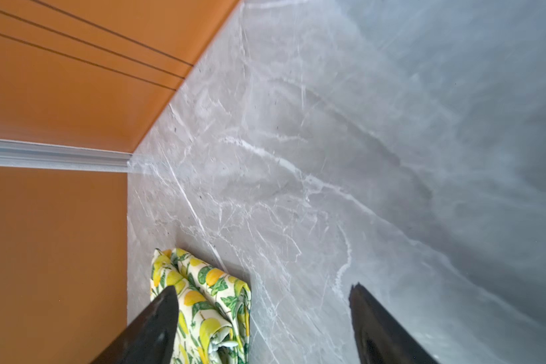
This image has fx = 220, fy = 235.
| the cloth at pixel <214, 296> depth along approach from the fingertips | 8 cm |
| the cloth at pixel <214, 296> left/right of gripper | left |
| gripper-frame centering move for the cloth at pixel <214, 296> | left 5 cm, down 11 cm |
